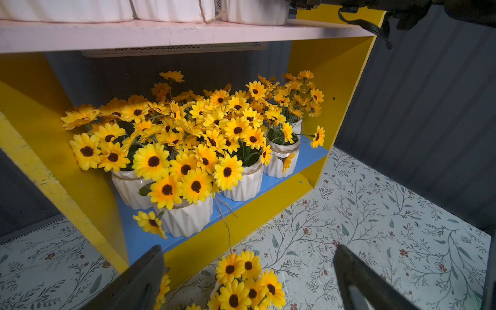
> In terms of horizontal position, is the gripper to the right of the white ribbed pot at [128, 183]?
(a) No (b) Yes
b
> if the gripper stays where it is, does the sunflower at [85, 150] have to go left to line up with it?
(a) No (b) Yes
a
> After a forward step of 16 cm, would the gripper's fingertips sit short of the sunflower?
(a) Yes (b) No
b
